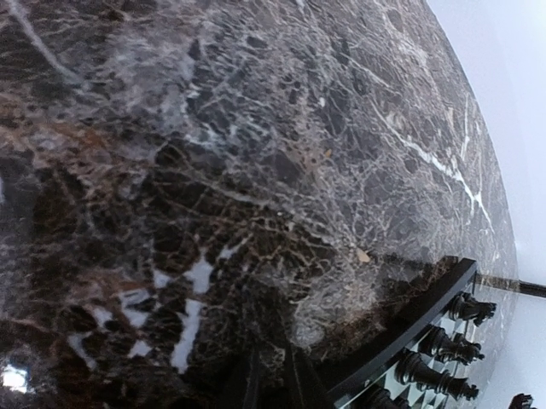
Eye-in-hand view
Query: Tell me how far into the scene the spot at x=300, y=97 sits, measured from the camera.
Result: 10.0cm
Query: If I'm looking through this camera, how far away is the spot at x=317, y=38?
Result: 10.3cm
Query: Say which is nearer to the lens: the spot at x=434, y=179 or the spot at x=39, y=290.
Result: the spot at x=39, y=290
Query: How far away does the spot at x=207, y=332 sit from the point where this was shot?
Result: 8.6cm
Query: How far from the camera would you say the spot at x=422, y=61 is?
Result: 15.4cm
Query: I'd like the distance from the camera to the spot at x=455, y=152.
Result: 18.6cm
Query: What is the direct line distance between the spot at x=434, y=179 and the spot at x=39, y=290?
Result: 20.1cm
